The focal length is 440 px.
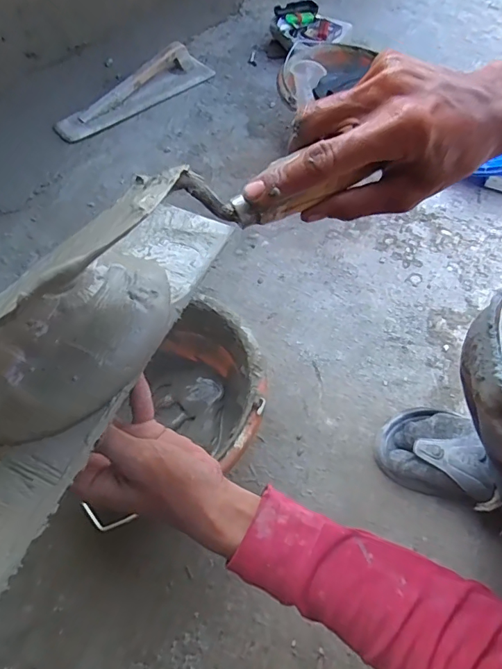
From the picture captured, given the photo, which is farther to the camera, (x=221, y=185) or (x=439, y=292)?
(x=221, y=185)

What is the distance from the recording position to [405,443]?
24.01 inches

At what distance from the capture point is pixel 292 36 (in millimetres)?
1016

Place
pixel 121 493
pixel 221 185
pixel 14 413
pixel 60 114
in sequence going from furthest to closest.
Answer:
1. pixel 60 114
2. pixel 221 185
3. pixel 121 493
4. pixel 14 413

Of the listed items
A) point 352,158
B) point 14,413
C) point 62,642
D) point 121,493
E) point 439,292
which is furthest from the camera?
point 439,292

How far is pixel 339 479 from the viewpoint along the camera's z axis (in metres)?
0.627

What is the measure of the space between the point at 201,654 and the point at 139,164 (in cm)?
85.2

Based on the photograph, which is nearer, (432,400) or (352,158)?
(352,158)

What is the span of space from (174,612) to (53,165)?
85.2 centimetres

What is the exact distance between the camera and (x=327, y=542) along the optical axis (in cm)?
33.9

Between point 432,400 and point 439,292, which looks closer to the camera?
point 432,400

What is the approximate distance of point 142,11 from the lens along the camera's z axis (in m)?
1.141

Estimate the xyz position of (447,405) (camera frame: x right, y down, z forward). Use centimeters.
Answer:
(29.3, 10.3, 65.3)

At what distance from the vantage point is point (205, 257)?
343 mm

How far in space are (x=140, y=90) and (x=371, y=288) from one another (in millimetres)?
723

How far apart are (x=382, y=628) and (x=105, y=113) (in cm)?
106.4

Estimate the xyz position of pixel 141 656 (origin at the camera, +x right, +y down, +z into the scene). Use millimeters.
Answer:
(-121, 361, 558)

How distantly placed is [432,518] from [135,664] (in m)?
0.390

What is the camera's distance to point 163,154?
952mm

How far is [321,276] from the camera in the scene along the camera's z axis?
2.576 feet

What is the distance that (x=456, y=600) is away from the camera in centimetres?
32.8

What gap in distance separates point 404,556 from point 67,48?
129.4 centimetres

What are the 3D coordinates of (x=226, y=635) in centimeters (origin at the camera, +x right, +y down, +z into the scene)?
(-2.5, 34.3, 55.7)
